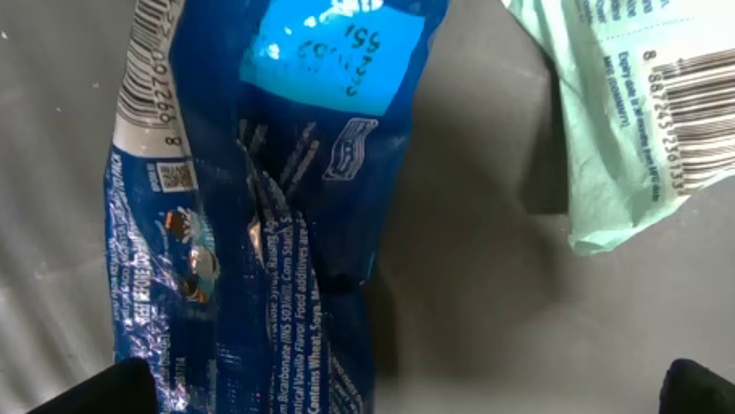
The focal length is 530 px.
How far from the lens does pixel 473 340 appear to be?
12.7cm

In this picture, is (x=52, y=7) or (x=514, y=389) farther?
(x=514, y=389)

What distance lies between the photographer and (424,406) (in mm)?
132

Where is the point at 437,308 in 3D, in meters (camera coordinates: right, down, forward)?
(0.017, 0.024, 0.125)

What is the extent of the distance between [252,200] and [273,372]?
0.030 meters

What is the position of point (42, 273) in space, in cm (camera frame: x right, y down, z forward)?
(-7.3, 1.5, 12.2)

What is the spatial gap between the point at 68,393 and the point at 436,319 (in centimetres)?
7.6

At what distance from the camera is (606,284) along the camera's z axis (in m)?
0.123

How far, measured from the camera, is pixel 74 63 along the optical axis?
109mm

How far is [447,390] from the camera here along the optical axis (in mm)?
131

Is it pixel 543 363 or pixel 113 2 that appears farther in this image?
pixel 543 363

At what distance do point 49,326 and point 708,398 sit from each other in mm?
136

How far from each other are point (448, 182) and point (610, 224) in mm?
35

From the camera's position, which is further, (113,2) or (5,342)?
(5,342)

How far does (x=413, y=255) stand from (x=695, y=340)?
3.00 inches

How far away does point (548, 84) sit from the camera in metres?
0.109

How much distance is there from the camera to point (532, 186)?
0.116 m

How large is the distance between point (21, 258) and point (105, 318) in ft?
0.073

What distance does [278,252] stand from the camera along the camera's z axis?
8.9 cm

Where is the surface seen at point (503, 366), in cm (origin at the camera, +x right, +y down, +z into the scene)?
(3.4, 4.0, 12.9)

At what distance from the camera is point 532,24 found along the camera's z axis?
9.9 centimetres
